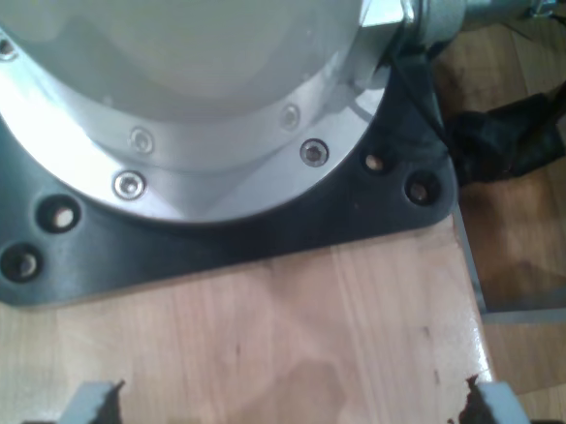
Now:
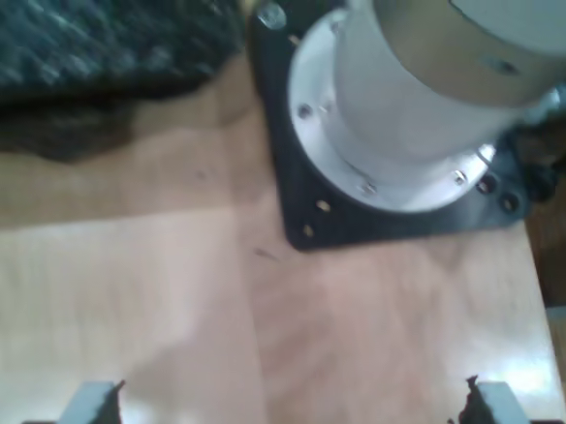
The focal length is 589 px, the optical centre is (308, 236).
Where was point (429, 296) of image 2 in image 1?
[275, 371]
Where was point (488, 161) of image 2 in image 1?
[371, 115]
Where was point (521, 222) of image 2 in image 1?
[448, 221]
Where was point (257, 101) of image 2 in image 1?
out of view
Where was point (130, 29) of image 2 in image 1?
out of view
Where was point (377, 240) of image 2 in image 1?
[166, 275]
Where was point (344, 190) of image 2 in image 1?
[82, 186]
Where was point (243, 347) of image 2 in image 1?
out of view
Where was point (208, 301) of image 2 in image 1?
out of view
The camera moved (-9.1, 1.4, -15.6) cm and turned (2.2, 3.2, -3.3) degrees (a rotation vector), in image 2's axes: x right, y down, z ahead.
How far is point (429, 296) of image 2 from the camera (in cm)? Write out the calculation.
Match in image 1: (275, 371)
Lens distortion: small
With the camera's turn undone = (275, 371) rotated by (-2.2, -3.2, 3.3) degrees = (233, 393)
Shift in x = 233 - 429 = -196 px
Pixels from centre = 233 - 308 = -75 px
Depth = (focal length · move right - pixels from centre · move ahead) / shift = (589 · (-9.1) - (-75) · (-15.6)) / (-196) = (-5359.9 - 1170) / (-196) = -6529.9 / (-196) = 33.3 cm
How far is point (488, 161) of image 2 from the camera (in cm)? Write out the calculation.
Match in image 1: (371, 115)
Lens distortion: small
With the camera's turn undone = (371, 115) rotated by (-2.2, -3.2, 3.3) degrees = (344, 142)
Shift in x = 344 - 488 = -144 px
Pixels from centre = 344 - 308 = 36 px
Depth = (focal length · move right - pixels from centre · move ahead) / shift = (589 · (-9.1) - 36 · (-15.6)) / (-144) = (-5359.9 - (-561.6)) / (-144) = -4798.3 / (-144) = 33.3 cm
